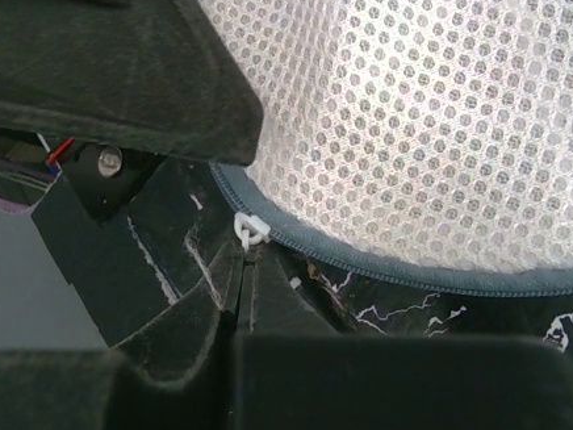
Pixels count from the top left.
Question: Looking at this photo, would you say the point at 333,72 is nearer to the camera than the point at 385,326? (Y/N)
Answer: Y

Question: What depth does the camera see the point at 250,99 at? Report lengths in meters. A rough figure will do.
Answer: 0.11

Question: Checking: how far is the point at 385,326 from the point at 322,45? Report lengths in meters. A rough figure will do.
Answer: 0.16

